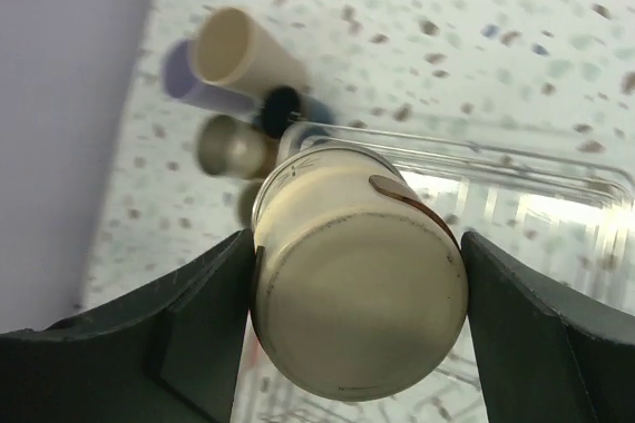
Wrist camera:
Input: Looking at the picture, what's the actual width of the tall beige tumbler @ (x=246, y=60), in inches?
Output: 4.0in.
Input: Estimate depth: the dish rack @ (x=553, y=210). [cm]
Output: 42.5cm.
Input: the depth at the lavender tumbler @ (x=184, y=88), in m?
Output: 0.554m.
